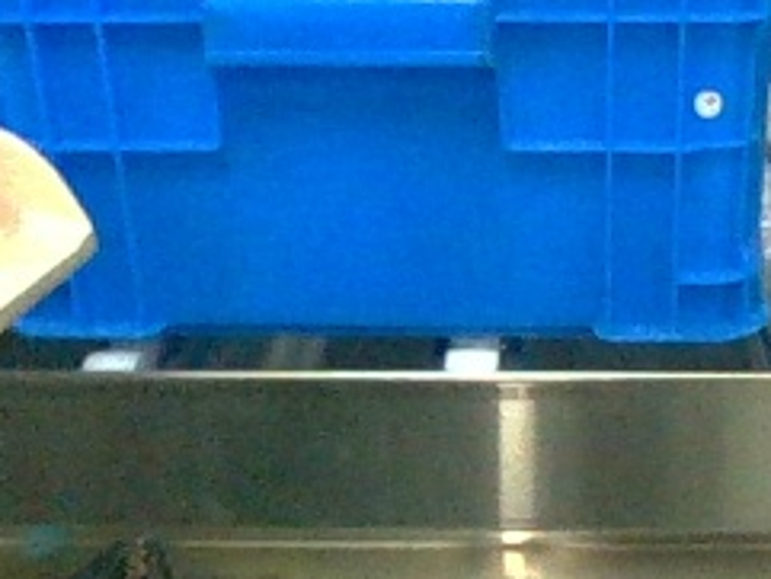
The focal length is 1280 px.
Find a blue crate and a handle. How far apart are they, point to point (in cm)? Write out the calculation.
Blue crate: at (404, 87), depth ≈ 47.4 cm
Handle: at (254, 30), depth ≈ 45.4 cm
Offset in the image plane ≈ 5.4 cm
Depth offset = 47.4 - 45.4 = 2.0 cm
Distance = √(offset in the image plane² + depth offset²) = √(5.4² + 2.0²) = 5.8 cm
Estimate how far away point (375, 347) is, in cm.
54.3
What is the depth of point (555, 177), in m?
0.49
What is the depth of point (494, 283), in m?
0.51
